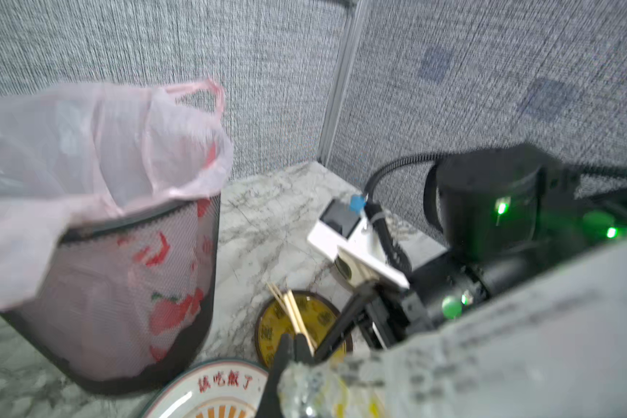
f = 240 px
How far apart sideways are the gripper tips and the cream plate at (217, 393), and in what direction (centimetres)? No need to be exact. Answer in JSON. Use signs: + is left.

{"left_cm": 9}

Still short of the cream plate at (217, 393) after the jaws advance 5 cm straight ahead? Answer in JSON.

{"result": true}

